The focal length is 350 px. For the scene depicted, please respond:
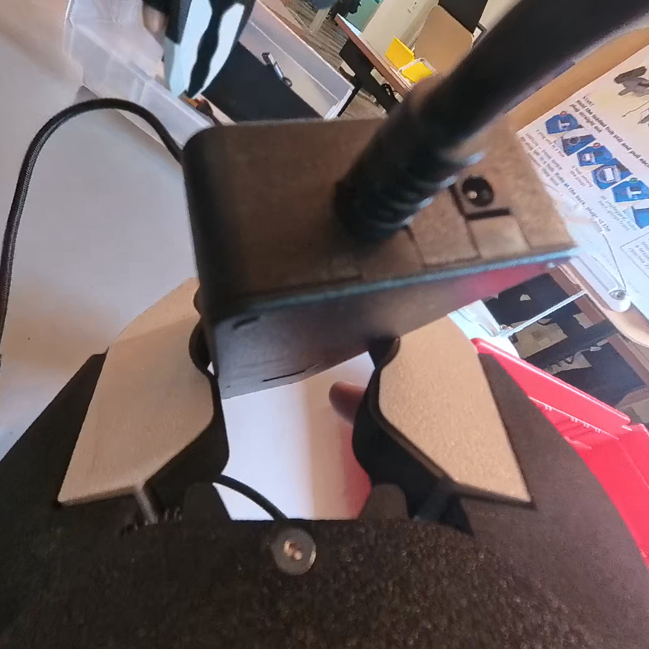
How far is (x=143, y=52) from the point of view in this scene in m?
0.345

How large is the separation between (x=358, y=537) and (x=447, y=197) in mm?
53

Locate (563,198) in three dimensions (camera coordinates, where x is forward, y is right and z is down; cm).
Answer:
(43.2, 27.8, -15.0)

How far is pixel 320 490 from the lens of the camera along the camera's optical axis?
23.3 cm

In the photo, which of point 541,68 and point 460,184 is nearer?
point 541,68

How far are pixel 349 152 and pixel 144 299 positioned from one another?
0.679 feet

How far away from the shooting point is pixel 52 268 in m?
0.193

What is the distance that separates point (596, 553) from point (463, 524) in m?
0.018

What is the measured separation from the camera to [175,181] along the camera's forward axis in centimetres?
30.1

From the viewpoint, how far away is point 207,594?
47mm

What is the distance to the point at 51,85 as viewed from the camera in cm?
26.5

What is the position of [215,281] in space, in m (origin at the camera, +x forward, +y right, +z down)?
(0.046, -0.015, -0.006)

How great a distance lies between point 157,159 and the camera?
301 mm

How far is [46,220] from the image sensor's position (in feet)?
0.672

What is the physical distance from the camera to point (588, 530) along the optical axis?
0.062 metres

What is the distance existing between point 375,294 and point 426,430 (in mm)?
36

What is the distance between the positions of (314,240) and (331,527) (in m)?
0.042

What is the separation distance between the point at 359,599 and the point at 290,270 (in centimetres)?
4.3

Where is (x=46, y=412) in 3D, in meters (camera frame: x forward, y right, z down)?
(0.071, -0.058, 0.018)
